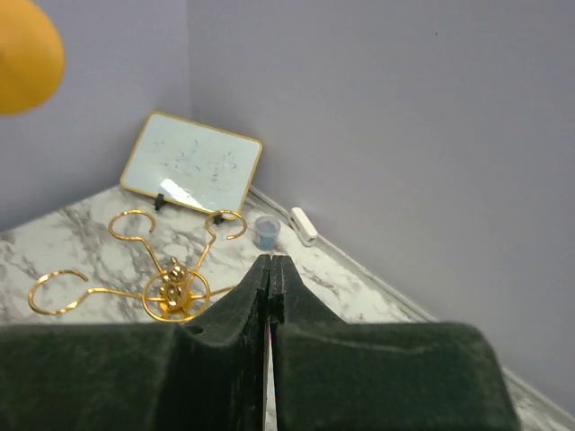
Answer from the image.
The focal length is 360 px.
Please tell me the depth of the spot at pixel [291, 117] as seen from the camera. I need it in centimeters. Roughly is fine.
~77 cm

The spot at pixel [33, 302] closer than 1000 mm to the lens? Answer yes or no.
yes

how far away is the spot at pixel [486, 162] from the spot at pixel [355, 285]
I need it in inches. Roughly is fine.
~14 in

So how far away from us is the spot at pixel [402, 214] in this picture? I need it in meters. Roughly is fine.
~0.70 m

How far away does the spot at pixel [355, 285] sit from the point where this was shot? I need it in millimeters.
~780 mm

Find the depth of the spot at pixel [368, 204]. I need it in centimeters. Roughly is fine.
~74 cm

